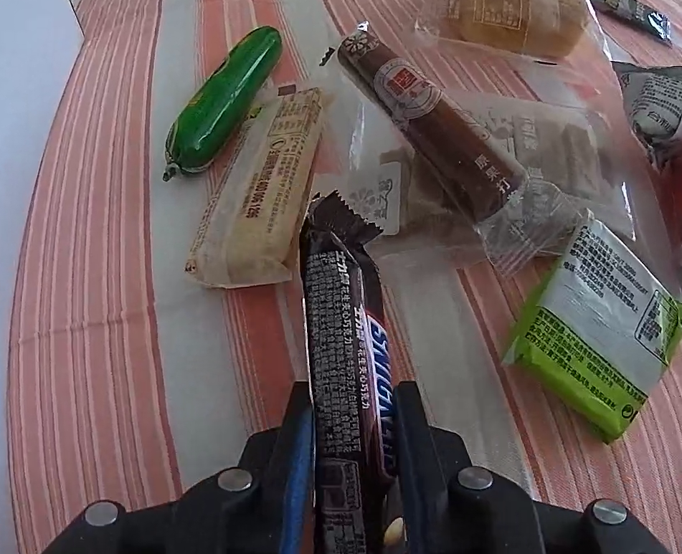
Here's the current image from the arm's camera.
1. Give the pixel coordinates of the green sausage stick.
(221, 102)
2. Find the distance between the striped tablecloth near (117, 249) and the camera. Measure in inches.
Roughly 6.3 inches from the viewpoint.
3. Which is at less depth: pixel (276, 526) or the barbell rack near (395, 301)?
I don't see the barbell rack anywhere in the frame.
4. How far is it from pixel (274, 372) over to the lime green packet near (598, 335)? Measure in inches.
It's about 4.0 inches.
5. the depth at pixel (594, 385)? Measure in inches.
I'd say 4.5 inches.
